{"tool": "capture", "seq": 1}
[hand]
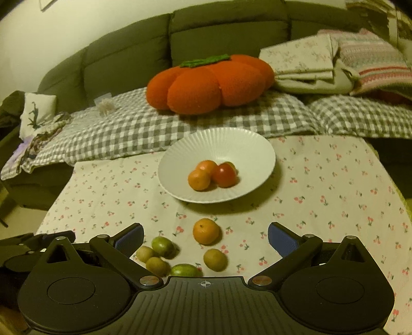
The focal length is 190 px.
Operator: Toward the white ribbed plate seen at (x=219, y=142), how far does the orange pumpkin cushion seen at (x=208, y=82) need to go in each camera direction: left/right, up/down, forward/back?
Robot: 2.2 cm to the right / 13.3 cm down / 1.5 cm forward
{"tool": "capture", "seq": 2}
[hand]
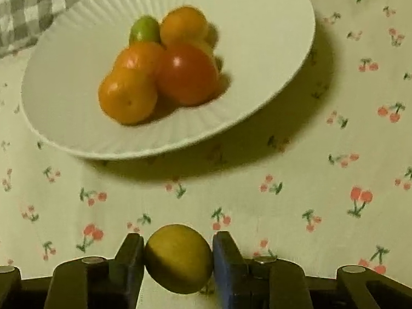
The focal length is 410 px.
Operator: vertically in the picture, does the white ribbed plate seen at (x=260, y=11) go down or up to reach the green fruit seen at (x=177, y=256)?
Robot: down
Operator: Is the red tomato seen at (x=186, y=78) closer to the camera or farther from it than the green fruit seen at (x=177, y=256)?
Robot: farther
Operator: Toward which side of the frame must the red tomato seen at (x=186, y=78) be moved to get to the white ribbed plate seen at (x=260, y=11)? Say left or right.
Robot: right
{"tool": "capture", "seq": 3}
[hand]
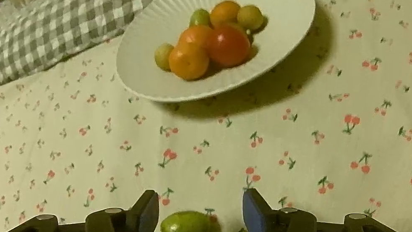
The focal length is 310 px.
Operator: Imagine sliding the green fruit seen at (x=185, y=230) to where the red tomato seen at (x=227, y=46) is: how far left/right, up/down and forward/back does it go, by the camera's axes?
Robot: 3.3 cm to the right / 13.7 cm up / 7.1 cm forward
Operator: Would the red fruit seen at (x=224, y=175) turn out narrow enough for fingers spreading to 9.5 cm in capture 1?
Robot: yes
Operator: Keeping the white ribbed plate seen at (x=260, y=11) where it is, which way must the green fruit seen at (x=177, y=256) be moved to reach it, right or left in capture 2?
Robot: right
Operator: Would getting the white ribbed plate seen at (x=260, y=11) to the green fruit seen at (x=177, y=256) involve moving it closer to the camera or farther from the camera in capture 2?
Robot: closer
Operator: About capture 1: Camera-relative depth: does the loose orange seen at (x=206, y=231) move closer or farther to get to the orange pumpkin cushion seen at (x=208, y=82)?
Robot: farther
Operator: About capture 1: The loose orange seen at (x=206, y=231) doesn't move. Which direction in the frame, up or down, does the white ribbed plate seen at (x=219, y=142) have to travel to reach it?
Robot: down
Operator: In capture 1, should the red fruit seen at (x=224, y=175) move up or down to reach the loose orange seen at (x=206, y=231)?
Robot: down
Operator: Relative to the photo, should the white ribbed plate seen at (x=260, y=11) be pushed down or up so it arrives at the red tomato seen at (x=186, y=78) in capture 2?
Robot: down
